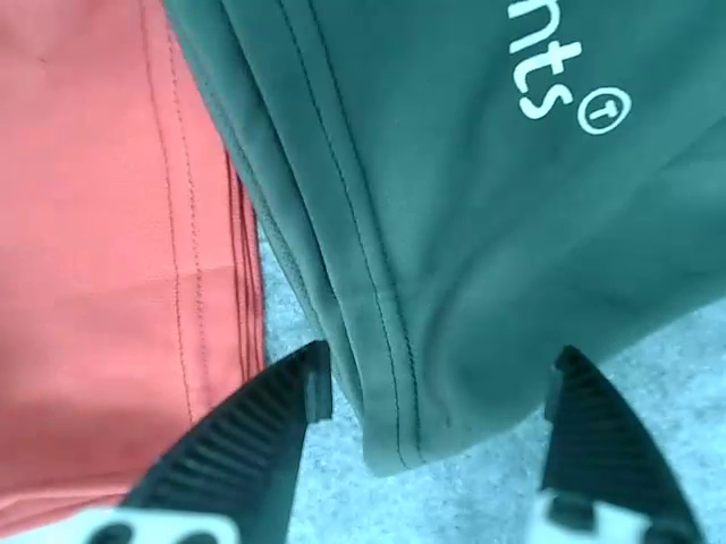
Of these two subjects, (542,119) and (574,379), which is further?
(542,119)

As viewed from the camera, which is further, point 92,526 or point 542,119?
point 542,119

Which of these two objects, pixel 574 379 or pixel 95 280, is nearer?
pixel 574 379

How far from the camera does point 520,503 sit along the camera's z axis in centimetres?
21.3

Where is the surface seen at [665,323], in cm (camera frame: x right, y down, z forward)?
(9.6, 1.6, 16.3)

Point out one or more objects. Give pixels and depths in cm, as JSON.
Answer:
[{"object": "red shirt", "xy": [102, 248], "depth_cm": 15.4}]

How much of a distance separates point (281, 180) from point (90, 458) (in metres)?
0.10

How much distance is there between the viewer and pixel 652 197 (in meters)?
0.15

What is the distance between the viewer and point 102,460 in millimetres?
151

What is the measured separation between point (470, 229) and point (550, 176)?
0.03 metres

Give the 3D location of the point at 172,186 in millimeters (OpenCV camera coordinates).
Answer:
(-54, -25, 147)

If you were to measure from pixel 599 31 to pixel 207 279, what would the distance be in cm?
12.6

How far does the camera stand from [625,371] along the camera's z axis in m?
0.19

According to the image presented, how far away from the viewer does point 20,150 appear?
145mm

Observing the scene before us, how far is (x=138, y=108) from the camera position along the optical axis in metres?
0.14

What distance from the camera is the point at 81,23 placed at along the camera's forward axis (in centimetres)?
13.1

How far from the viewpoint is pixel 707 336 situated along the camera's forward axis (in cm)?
18.2

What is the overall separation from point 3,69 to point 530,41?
138 mm
